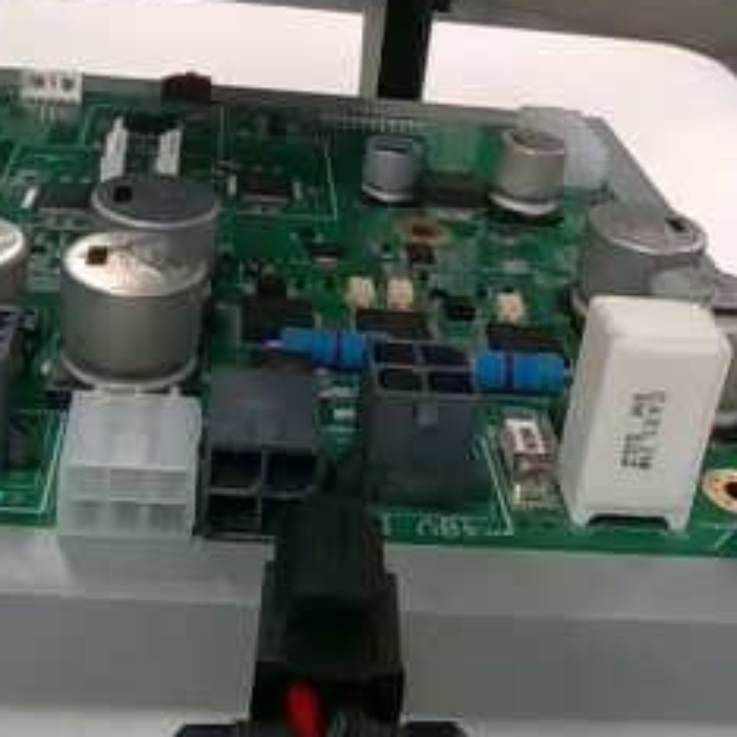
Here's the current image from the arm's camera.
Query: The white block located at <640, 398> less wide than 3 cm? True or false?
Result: true
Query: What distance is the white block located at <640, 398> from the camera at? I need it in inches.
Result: 5.2 in
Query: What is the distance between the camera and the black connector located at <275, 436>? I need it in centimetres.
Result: 13.5 cm
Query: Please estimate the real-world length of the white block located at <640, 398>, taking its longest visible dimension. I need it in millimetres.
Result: 25 mm
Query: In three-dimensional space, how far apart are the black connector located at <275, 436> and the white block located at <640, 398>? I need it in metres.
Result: 0.039 m
